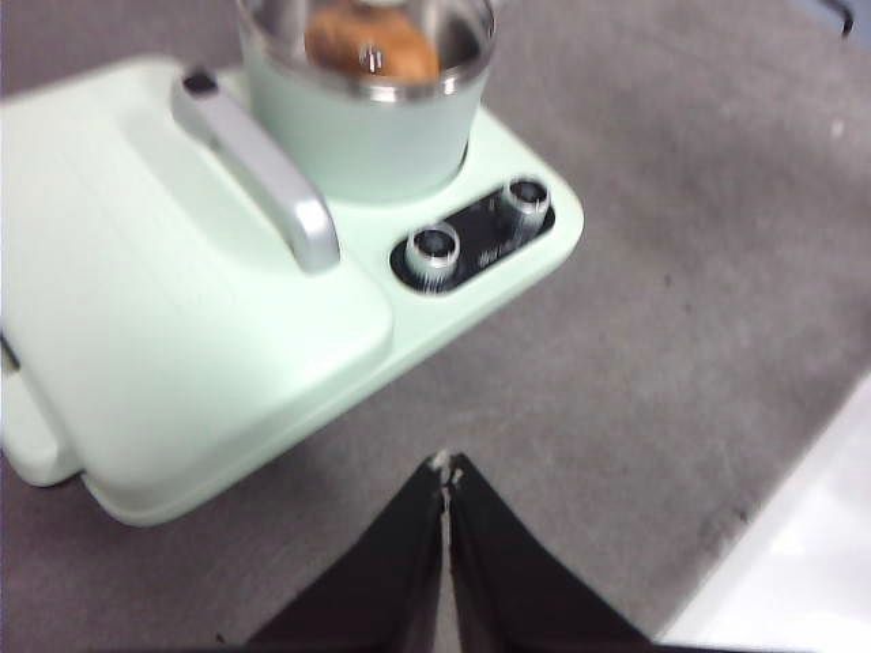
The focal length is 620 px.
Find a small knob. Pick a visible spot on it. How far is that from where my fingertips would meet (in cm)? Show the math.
Where the fingertips would meet: pixel (450, 475), depth ≈ 12.3 cm
Small knob: pixel (433, 245), depth ≈ 38.1 cm
Forward = object depth - fingertip depth = 38.1 - 12.3 = 25.8 cm
Right of the fingertips ≈ -0.9 cm
Down from the fingertips ≈ -8.0 cm
Total distance = sqrt(forward^2 + right^2 + down^2) = sqrt(25.8^2 + (-0.9)^2 + (-8.0)^2) = 27.0 cm
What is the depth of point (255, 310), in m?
0.318
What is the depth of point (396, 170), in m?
0.390
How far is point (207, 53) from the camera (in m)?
0.547
